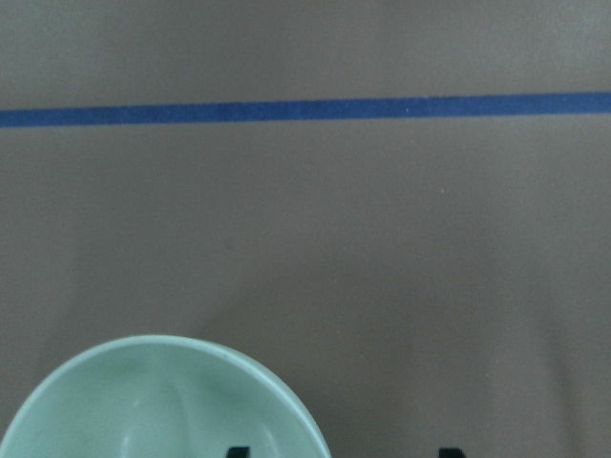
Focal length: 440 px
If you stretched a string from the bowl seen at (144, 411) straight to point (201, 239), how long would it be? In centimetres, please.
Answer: About 8.3 cm
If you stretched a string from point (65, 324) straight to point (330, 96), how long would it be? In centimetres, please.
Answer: About 17.6 cm
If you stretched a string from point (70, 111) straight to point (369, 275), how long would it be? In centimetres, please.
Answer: About 18.0 cm
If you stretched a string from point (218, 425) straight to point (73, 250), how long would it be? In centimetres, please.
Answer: About 11.6 cm
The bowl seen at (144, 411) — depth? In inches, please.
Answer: About 7.8 in
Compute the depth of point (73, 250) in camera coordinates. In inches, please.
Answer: About 9.0 in
